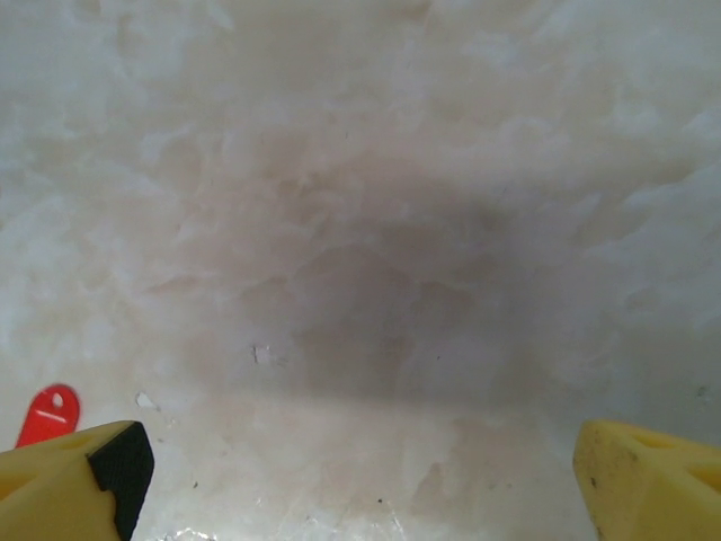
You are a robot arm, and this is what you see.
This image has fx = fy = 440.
What is the true 3D distance from the surface at (668, 466) to the surface at (398, 127)?
[a] 143 mm [b] 95 mm [c] 63 mm
[a] 143 mm
What is the true 3D distance from the surface at (141, 250) to the surface at (231, 353)?
[a] 13 mm [b] 6 mm [c] 59 mm [d] 27 mm
[c] 59 mm
What is the true 3D distance from the surface at (469, 294) to the surface at (343, 298)?
[a] 23 mm [b] 94 mm [c] 47 mm [d] 188 mm
[c] 47 mm
